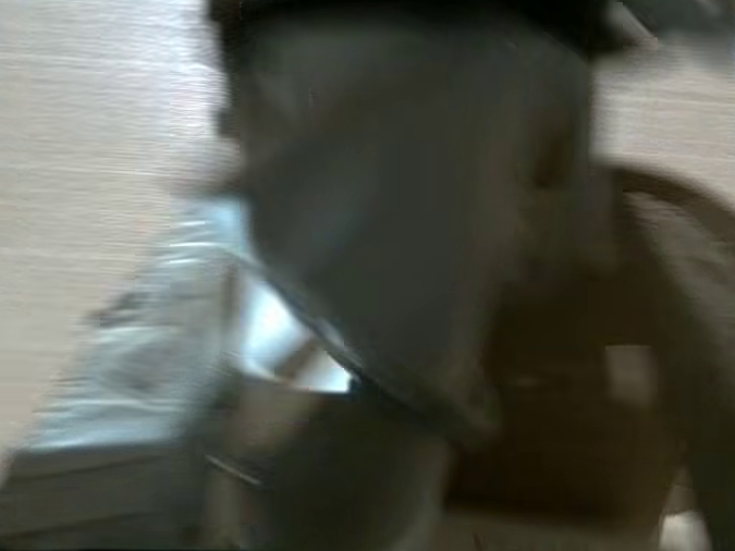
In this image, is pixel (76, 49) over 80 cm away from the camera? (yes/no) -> No.
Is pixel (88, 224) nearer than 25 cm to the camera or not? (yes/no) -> No.
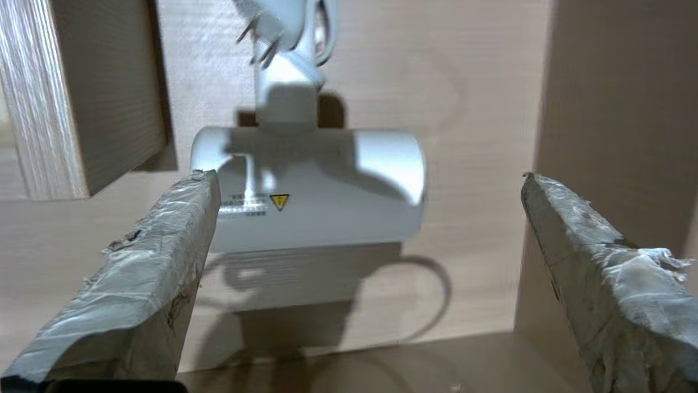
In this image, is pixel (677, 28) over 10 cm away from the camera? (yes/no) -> Yes.
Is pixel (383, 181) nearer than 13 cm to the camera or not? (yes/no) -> No.
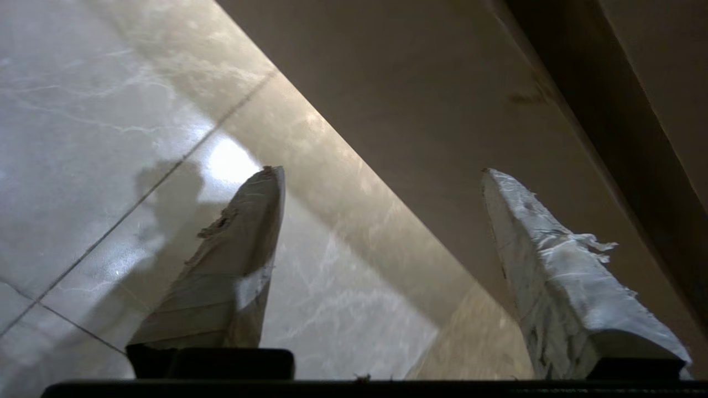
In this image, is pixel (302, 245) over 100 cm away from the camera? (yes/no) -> No.
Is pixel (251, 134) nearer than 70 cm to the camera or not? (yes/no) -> Yes.
